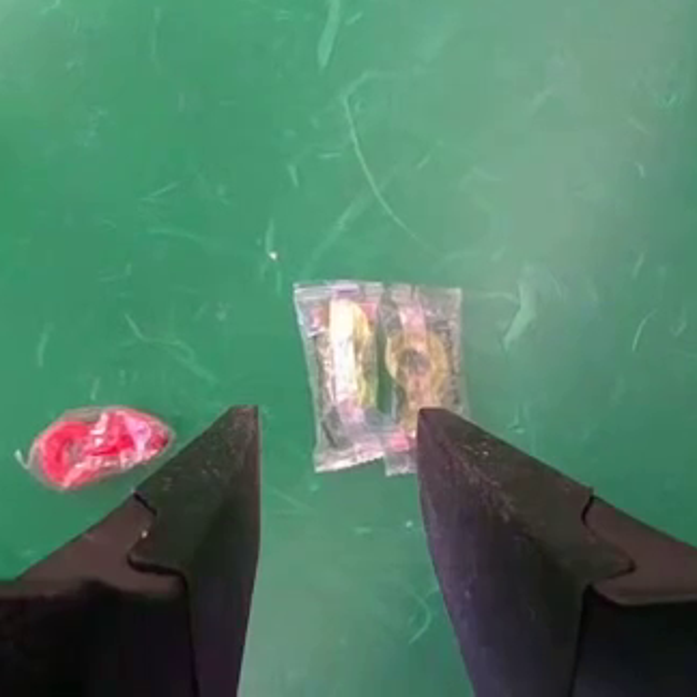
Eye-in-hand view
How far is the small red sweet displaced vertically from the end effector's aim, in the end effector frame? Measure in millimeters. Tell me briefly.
Should be 92 mm down.

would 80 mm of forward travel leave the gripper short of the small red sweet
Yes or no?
Yes.

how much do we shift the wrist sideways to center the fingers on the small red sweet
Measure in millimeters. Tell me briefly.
85 mm left.

